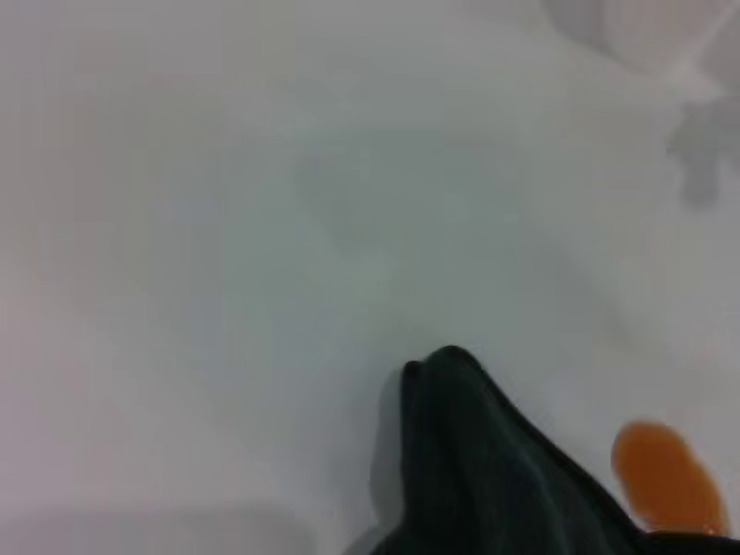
[request] how far away is the point seen at <670, 476> from the camera in this shot
In millimeters, please. Digits only.
[reply] 248
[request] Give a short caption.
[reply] Dark and orange shapes on a pale surface
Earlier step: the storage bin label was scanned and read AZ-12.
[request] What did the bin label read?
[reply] AZ-12
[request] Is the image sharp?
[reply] No, it's blurry
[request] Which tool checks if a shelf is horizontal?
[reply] A spirit level
[request] Tell me the distance from the viewpoint to the spot at pixel <734, 201>. In millimeters, please. Digits only.
[reply] 320
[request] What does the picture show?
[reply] A blurry close view of a pale surface, with a dark, cloth-like shape and a rounded orange shape near the bottom right, and a whitish object at the top right.
[request] Which would the camera see as farther away: the spot at pixel <268, 414> or the spot at pixel <646, 146>?
[reply] spot at pixel <646, 146>
